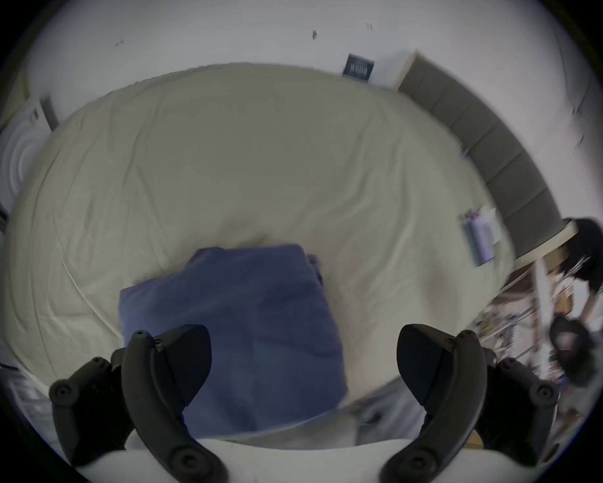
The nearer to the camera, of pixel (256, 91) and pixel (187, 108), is pixel (187, 108).
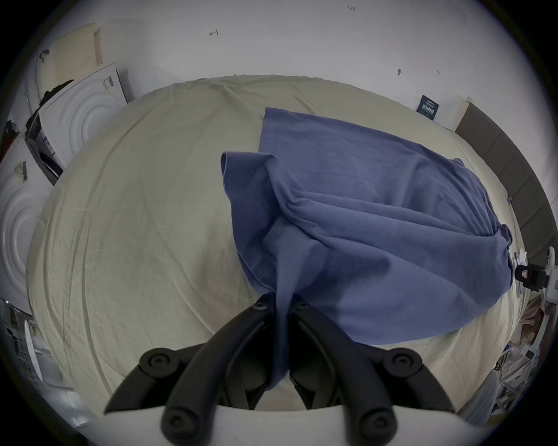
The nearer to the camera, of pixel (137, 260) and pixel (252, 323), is pixel (252, 323).
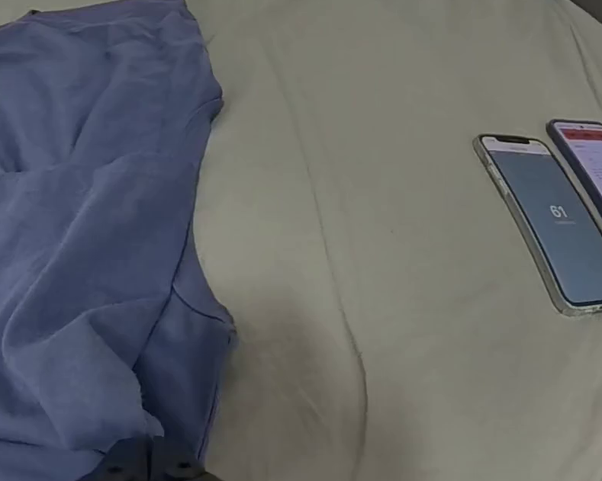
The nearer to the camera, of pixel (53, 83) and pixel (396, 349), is pixel (396, 349).
